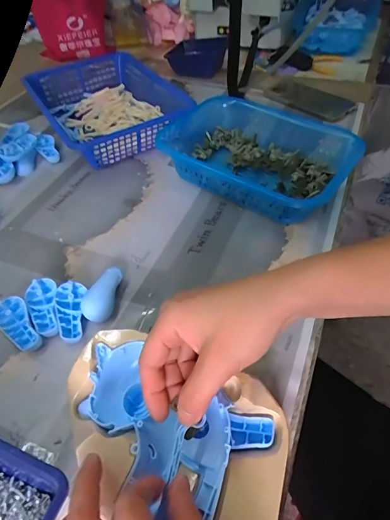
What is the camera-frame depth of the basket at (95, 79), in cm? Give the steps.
Edge pixels: (22, 79), (196, 104)
Physical size across the view ≈ 30.8 cm
Size in pixels = sqrt((196 - 22)^2 + (104 - 79)^2) = 176 px
Focal length ≈ 360 px
Distance from the camera = focal length * physical size / size in pixels = 360 * 30.8 / 176 = 63.0 cm
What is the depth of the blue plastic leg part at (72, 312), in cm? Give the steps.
Edge pixels: (72, 280), (66, 342)
Physical size across the view ≈ 6.6 cm
Size in pixels = sqrt((72 - 66)^2 + (342 - 280)^2) = 62 px
Distance from the camera = focal length * physical size / size in pixels = 360 * 6.6 / 62 = 38.3 cm
